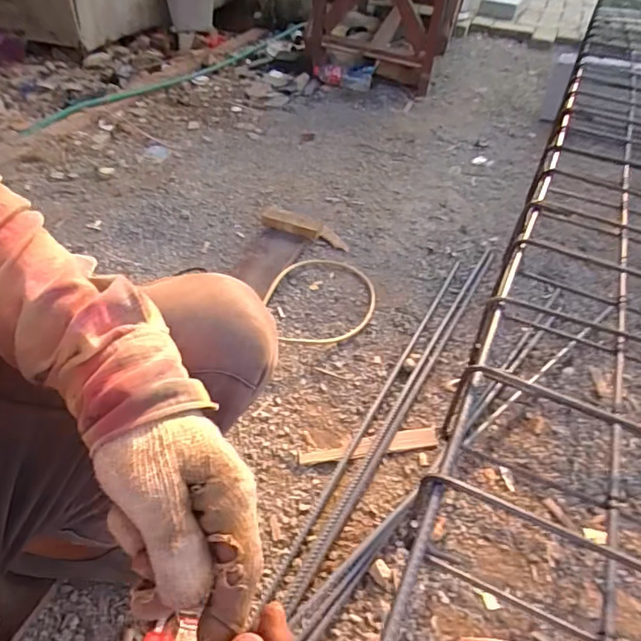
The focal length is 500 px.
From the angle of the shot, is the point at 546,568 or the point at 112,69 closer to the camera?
the point at 546,568

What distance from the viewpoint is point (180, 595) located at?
0.240 metres

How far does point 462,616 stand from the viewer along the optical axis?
23.09 inches

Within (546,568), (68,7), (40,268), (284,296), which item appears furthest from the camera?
(68,7)

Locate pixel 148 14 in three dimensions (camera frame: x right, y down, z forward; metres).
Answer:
(-0.711, -1.257, 2.073)

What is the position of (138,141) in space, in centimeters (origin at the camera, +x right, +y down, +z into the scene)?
(-51.7, -50.4, 141.1)

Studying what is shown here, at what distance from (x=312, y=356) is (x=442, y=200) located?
62.4cm

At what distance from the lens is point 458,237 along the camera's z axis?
116.8 centimetres

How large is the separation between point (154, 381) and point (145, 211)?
996 mm

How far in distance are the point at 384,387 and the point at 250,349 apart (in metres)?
0.501

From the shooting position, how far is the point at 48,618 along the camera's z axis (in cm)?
54.8

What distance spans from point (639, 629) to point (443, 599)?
0.224m

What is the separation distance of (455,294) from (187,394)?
82.4cm

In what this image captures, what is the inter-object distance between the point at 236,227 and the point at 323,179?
1.044 ft

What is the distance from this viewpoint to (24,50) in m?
1.825

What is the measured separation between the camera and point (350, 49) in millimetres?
1737

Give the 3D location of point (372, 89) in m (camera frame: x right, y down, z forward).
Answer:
(0.174, -0.778, 1.723)

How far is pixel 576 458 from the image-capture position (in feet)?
2.460

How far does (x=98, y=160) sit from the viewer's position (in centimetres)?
133.7

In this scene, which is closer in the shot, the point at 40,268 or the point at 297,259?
the point at 40,268

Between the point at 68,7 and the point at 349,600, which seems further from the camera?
the point at 68,7

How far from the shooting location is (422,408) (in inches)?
32.00

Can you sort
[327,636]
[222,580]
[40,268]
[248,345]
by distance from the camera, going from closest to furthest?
[222,580] < [40,268] < [248,345] < [327,636]
